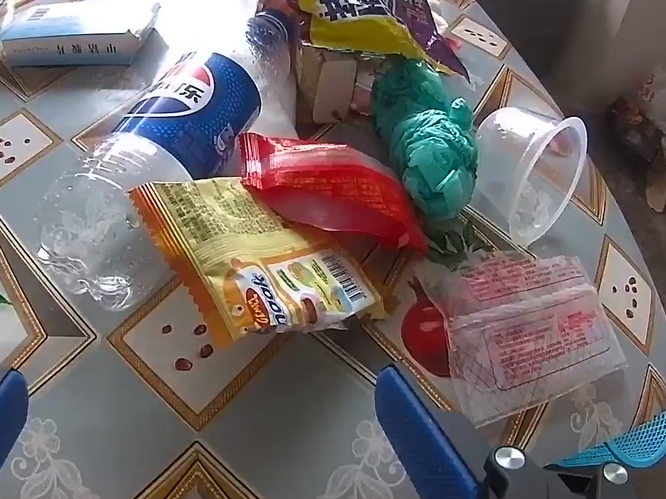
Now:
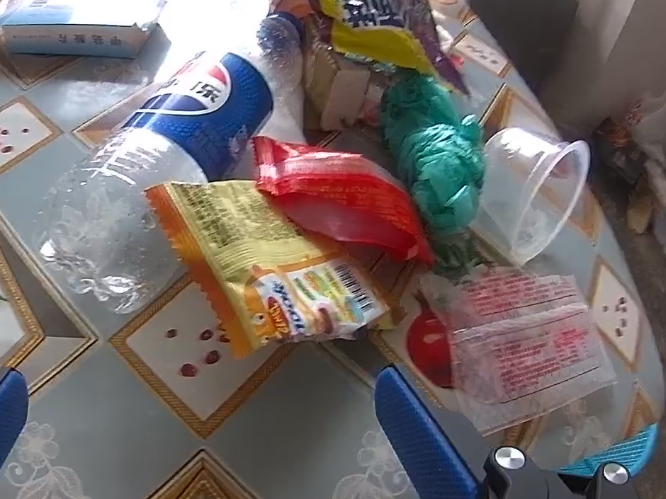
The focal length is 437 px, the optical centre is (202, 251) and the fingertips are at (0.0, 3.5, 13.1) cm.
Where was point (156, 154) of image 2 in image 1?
[139, 156]
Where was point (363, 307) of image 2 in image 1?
[352, 297]
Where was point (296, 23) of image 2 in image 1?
[284, 19]
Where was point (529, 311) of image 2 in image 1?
[531, 295]
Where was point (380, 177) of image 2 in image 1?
[367, 166]
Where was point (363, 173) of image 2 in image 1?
[349, 163]
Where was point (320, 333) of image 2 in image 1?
[303, 323]
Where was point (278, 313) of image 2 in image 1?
[258, 304]
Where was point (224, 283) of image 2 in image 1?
[204, 277]
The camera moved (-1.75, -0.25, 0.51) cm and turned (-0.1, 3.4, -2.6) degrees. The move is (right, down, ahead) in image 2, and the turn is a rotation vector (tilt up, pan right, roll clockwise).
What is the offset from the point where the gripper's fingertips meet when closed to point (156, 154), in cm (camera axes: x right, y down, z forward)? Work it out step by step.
Match in image 1: (139, 156)
Lens distortion: small
Corrected for the turn = (139, 156) rotated by (0.1, -3.4, 2.6) degrees = (117, 151)
Shift in x = 117 - 156 = -39 px
Pixels from centre = 117 - 202 = -85 px
Depth = (focal length * move right - pixels from centre * move ahead) / shift = (437 * (-1.75) - (-85) * 0.51) / (-39) = (-764.75 - (-43.35)) / (-39) = -721.4 / (-39) = 18.5 cm
Right of the camera = (x - centre x) * depth / focal length = (156 - 202) * 18.5 / 437 = -1.9 cm
Down from the camera = (y - centre y) * depth / focal length = (154 - 251) * 18.5 / 437 = -4.1 cm
From the fingertips = (right, down, depth) - fingertips = (-1.9, -4.1, 18.5) - (0.0, 3.5, 13.1) = (-1.9, -7.6, 5.4) cm
Between the fingers? no
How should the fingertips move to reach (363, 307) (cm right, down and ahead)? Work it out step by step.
Match in image 1: (352, 297)
Lens distortion: small
Corrected for the turn = (352, 297) rotated by (0.1, -3.4, 2.6) degrees = (321, 301)
Shift in x = 321 - 363 = -42 px
Pixels from centre = 321 - 202 = 119 px
Depth = (focal length * move right - pixels from centre * move ahead) / shift = (437 * (-1.75) - 119 * 0.51) / (-42) = (-764.75 - 60.69) / (-42) = -825.44 / (-42) = 19.7 cm
Right of the camera: about 7.7 cm
Down from the camera: about 2.7 cm
From the fingertips = (right, down, depth) - fingertips = (7.7, 2.7, 19.7) - (0.0, 3.5, 13.1) = (7.7, -0.8, 6.6) cm
Between the fingers? no
